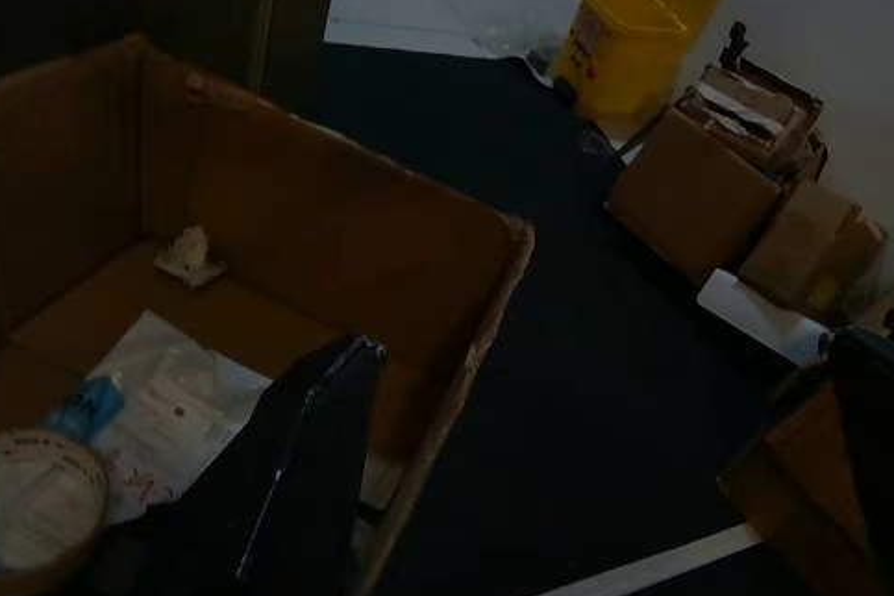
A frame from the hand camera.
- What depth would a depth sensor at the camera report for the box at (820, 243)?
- 1.2 m
